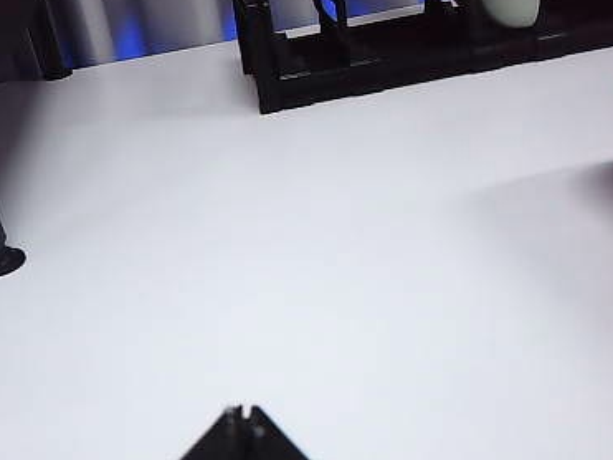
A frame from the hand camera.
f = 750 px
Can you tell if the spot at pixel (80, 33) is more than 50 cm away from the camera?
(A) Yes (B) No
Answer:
(A) Yes
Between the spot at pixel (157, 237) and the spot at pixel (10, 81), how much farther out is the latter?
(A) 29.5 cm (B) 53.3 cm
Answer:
(A) 29.5 cm
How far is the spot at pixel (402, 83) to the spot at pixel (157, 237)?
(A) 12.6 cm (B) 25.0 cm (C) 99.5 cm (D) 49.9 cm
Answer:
(B) 25.0 cm
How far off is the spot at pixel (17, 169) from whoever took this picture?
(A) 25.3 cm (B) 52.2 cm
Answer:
(B) 52.2 cm
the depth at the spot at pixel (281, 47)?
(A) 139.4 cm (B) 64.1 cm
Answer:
(B) 64.1 cm
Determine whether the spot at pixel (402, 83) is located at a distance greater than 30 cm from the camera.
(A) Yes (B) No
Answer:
(A) Yes
